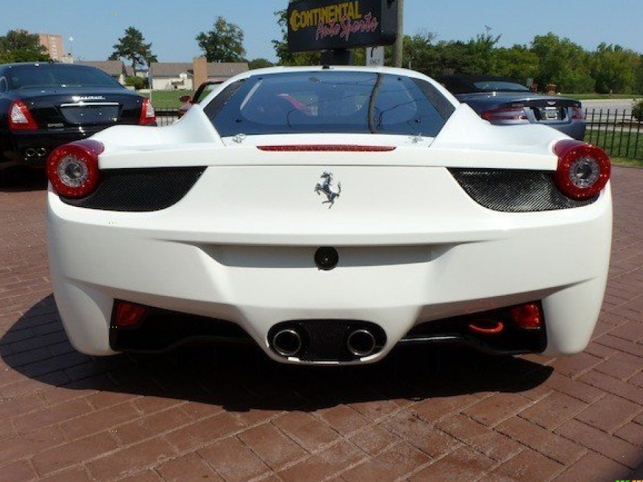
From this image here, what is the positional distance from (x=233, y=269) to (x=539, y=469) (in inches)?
49.3

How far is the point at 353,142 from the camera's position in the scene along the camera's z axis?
7.37ft

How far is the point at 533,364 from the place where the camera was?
2.97m

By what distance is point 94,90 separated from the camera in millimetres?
7956

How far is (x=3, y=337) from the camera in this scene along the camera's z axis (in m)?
3.39

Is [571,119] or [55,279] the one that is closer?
[55,279]

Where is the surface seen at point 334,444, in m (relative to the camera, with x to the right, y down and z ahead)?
(0.05, 0.74, 2.29)

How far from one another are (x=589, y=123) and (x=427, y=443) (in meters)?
12.7

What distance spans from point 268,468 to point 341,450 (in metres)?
0.28

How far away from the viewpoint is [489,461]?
7.18 feet

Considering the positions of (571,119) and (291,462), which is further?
(571,119)

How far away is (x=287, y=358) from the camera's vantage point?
230cm

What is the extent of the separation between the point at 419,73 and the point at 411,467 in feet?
7.67

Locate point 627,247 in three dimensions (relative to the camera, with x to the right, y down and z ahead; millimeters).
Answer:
(2621, 57, 5361)

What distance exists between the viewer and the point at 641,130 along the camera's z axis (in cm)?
1937

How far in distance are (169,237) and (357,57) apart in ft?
234

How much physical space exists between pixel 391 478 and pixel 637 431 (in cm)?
101

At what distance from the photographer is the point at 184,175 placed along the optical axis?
2.23 metres

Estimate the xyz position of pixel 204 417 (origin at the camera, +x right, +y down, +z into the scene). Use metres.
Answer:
(-0.46, 0.70, 2.49)

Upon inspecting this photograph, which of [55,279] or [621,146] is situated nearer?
[55,279]

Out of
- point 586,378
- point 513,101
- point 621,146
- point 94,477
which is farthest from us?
point 621,146

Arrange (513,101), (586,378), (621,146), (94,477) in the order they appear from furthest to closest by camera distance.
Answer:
(621,146), (513,101), (586,378), (94,477)

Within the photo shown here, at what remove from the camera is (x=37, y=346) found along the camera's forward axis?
3244 mm
